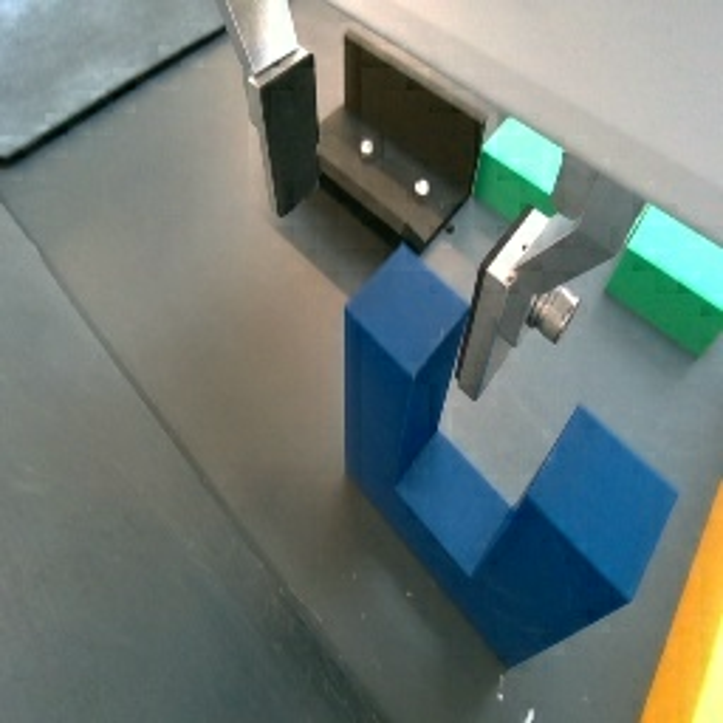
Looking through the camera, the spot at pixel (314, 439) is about 23.6 cm away.
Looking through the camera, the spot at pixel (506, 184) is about 29.4 cm away.
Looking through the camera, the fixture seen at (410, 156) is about 32.4 cm away.
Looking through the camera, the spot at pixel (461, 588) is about 18.6 cm away.
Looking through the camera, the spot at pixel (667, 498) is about 11.7 cm away.
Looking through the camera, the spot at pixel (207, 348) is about 26.1 cm away.
